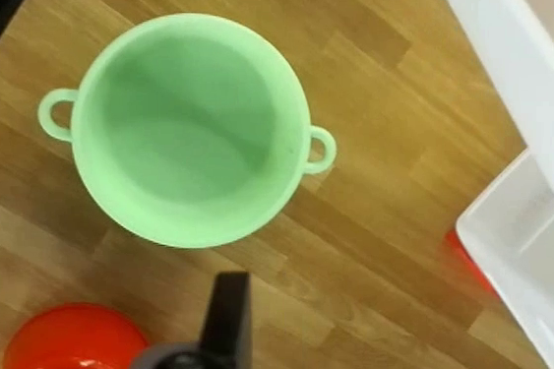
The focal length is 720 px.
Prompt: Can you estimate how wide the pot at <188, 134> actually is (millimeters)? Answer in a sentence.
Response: The pot at <188, 134> measures 157 mm across.

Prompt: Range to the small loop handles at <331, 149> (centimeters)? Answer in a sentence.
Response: The estimated depth of the small loop handles at <331, 149> from the camera is 51.5 cm.

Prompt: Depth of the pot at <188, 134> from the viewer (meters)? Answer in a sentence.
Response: The distance from the camera to the pot at <188, 134> is 0.522 m.

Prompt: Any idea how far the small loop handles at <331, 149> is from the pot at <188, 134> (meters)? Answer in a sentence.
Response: The small loop handles at <331, 149> and the pot at <188, 134> are 0.104 m apart.

